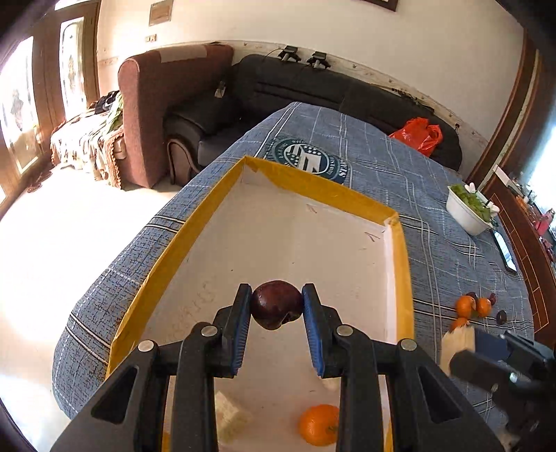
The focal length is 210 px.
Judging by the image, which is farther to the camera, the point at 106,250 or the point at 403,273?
the point at 106,250

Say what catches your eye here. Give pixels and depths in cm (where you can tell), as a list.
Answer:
- brown armchair [156, 104]: 88.4 cm
- orange plastic bag [419, 134]: 85.9 cm
- blue cloth [399, 167]: 46.2 cm
- pale floor [62, 222]
- black sofa [295, 90]: 119.4 cm
- cream wall [312, 24]

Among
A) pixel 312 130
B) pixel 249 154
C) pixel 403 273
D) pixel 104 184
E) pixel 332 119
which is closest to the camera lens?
pixel 403 273

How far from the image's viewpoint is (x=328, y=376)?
0.064m

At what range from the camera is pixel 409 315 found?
166mm

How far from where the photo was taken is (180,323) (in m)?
0.157

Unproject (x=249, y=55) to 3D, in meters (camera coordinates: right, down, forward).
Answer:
(-0.206, -1.322, 1.163)

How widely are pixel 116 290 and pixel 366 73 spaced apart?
5.897ft

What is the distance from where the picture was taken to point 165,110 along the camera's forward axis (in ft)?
3.186

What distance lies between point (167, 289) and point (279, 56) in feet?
5.505

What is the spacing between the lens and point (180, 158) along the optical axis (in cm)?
117.6

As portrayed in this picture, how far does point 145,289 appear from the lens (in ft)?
0.440

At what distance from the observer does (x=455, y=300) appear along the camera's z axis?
9.14 inches

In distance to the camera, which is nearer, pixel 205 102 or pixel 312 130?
pixel 312 130

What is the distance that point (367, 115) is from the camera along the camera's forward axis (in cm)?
118.2

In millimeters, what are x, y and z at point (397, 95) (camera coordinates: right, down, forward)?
(870, -1005, 1131)

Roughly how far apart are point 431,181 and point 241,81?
1.368 metres

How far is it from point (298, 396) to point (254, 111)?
1512mm
